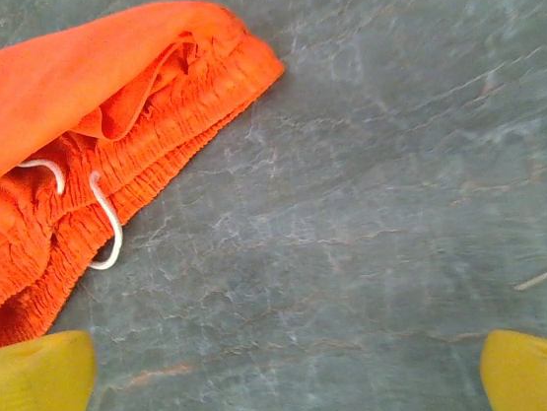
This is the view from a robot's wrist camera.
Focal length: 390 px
pixel (x=445, y=145) camera range (mm): 193
the waistband @ (x=114, y=184)/pixel (x=545, y=41) farther from lens: waistband @ (x=114, y=184)
pixel (x=542, y=216) depth estimate (mm): 170
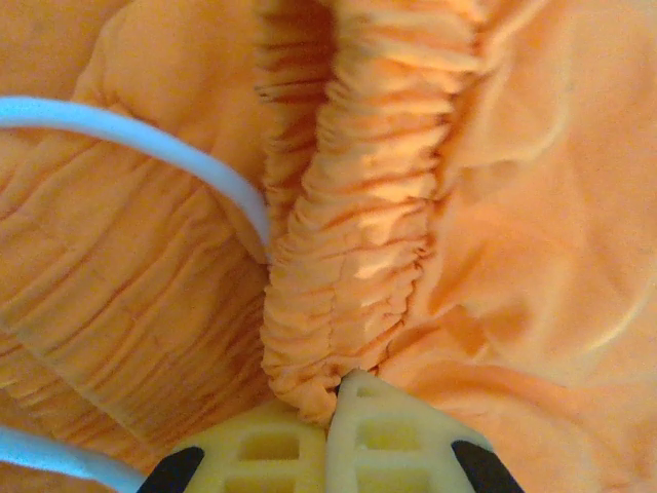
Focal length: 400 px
pixel (x=45, y=116) camera range (mm): 79
the round white drawstring @ (x=134, y=139)/pixel (x=578, y=240) farther from lens: pixel (x=578, y=240)
pixel (x=199, y=372) depth estimate (mm): 94
